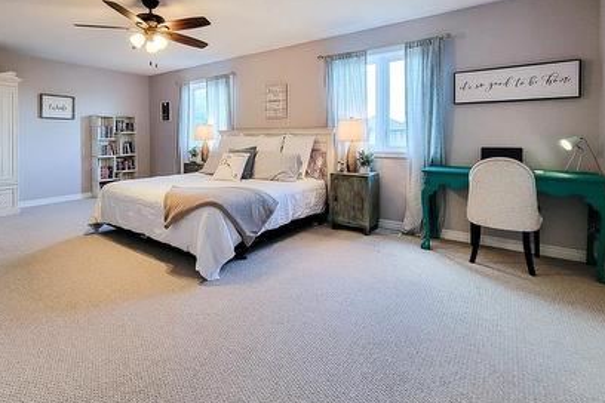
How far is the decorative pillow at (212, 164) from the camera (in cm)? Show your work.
Endpoints: (219, 152), (205, 174)
Real size: about 37.8 cm
Size in the image = sqrt((219 - 205)^2 + (174 - 152)^2) = 26 px
Focal length: about 340 px
Depth = focal length * real size / size in the image = 340 * 37.8 / 26 = 494.3 cm
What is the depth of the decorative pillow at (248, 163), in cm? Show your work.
Endpoints: (245, 147), (245, 179)
Real size: about 40.4 cm
Size in the image = 179 - 147 = 32 px
Depth = focal length * real size / size in the image = 340 * 40.4 / 32 = 429.2 cm
